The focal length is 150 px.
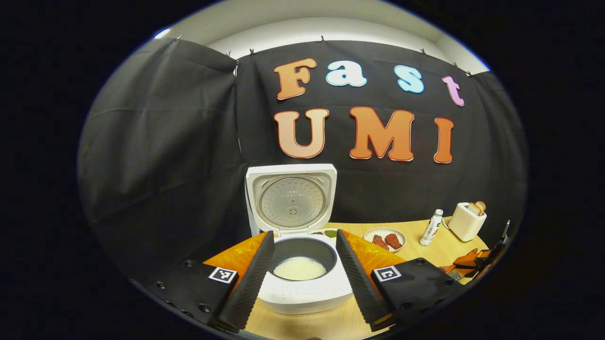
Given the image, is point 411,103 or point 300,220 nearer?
point 300,220

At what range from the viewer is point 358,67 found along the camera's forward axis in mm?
649

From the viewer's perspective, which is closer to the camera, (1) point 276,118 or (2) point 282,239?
(2) point 282,239

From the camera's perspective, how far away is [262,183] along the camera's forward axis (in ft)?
1.20

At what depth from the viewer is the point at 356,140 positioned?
0.75m

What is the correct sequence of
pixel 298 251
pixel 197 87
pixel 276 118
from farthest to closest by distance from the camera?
pixel 276 118 → pixel 197 87 → pixel 298 251

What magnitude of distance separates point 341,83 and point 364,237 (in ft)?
2.99

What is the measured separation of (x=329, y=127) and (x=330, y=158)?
198 mm

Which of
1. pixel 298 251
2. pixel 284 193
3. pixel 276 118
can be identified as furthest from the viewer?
pixel 276 118

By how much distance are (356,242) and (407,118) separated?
32.74 inches

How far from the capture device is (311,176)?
1.228 feet

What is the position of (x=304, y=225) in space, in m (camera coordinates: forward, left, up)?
(0.432, -0.003, -0.184)

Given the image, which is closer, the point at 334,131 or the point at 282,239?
the point at 282,239

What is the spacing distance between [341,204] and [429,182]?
571 mm

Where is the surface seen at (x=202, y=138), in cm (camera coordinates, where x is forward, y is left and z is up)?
(64.9, 53.3, 19.9)

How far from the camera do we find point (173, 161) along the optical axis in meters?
0.48

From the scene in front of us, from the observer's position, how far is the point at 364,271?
0.07 m

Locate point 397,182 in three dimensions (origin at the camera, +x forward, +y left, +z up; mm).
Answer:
(721, -521, -69)

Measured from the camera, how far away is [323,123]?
0.79 metres

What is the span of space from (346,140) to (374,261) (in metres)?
0.76

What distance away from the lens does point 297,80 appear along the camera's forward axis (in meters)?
0.78

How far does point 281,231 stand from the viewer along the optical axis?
0.44 meters

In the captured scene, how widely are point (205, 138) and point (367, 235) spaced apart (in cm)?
98.3
